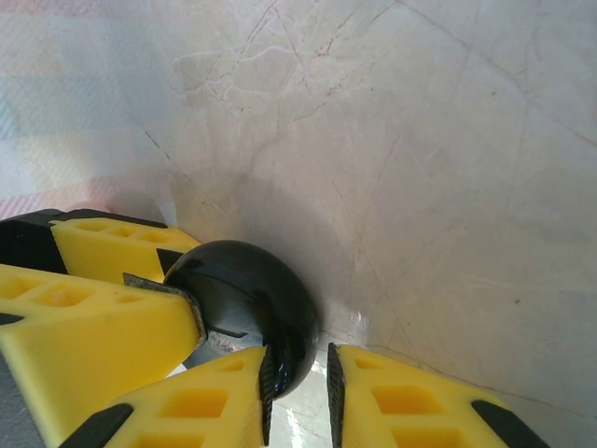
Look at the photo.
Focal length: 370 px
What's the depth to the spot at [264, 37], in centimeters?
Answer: 8.6 centimeters.
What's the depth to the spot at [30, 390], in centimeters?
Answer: 7.3 centimeters.
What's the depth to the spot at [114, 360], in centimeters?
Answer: 8.3 centimeters.
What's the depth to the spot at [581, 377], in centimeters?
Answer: 6.2 centimeters.
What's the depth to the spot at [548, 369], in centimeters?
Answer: 6.6 centimeters.
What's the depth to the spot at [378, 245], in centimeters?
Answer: 8.3 centimeters.
